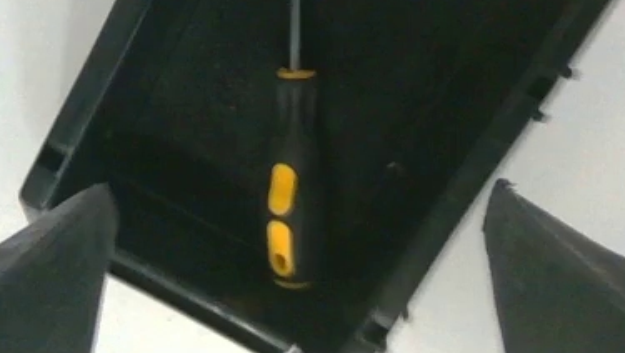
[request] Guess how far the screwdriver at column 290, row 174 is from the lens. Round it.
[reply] around 27cm
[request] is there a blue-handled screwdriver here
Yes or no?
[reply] no
